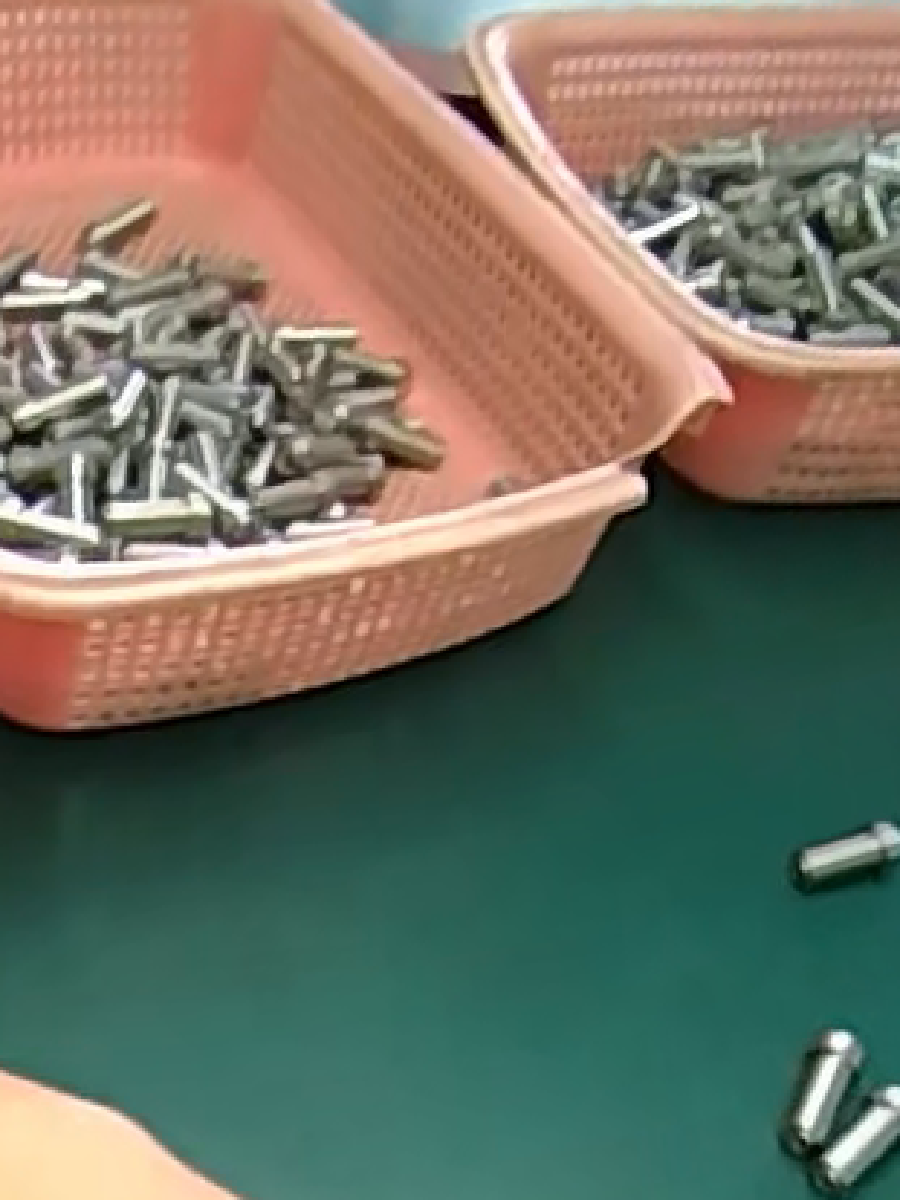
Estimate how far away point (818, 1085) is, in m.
0.37
